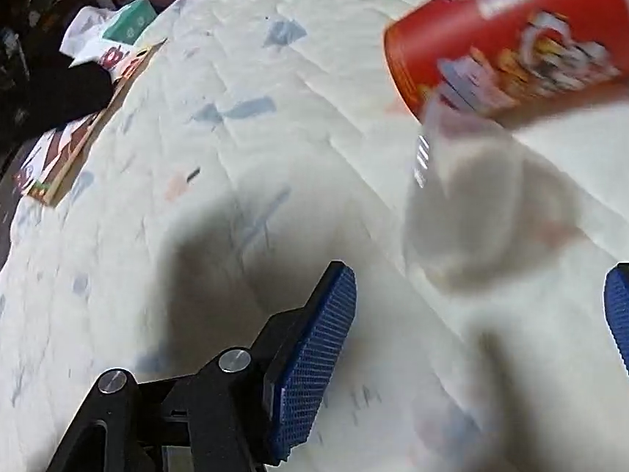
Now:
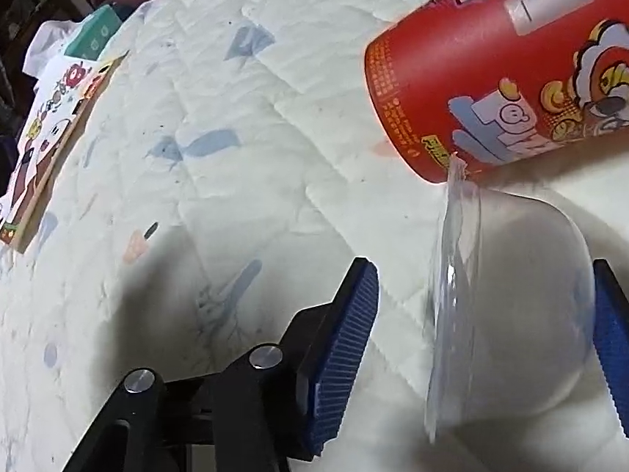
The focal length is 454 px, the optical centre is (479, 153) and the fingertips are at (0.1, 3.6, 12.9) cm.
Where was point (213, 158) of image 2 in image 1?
[251, 119]
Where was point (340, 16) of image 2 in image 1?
[362, 16]
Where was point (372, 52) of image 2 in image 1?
[389, 31]
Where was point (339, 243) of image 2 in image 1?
[355, 176]
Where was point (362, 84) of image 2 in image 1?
[378, 66]
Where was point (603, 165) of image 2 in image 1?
[551, 119]
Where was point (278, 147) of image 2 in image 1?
[307, 109]
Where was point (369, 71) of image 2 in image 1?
[386, 43]
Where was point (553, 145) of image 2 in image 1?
[511, 100]
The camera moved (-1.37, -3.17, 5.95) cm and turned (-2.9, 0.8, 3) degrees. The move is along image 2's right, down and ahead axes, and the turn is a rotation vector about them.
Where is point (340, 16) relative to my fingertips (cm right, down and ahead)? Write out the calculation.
Same point in image 1: (362, 16)
Lens distortion: significant, but it mostly cancels in the depth
Without the rotation = (362, 16) rotated by (2.9, -0.8, -3) degrees = (345, -3)
Disparity in y = -3 - 16 = -19 px
Pixels from centre = -3 - 153 = -156 px
Depth = (focal length * move down - pixels from centre * move ahead) / disparity = (454 * (-3.17) - (-156) * 5.95) / (-19) = (-1439.18 - (-928.2)) / (-19) = -510.98 / (-19) = 26.9 cm
Right of the camera: about -8.9 cm
Down from the camera: about -8.7 cm
Offset = (right, down, depth) - fingertips = (-8.9, -8.7, 26.9) - (0.1, 3.6, 12.9) = (-9.0, -12.3, 14.0) cm
Is that point where the fingertips would close? no
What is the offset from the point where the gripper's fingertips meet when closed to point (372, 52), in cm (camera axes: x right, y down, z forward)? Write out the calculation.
Same point in image 1: (389, 31)
Lens distortion: too large to triangulate
Estimated depth: about 13.8 cm
Right of the camera: about -3.4 cm
Down from the camera: about -3.2 cm
Offset = (right, down, depth) - fingertips = (-3.4, -3.2, 13.8) - (0.1, 3.6, 12.9) = (-3.5, -6.8, 0.9) cm
Is that point where the fingertips would close? no
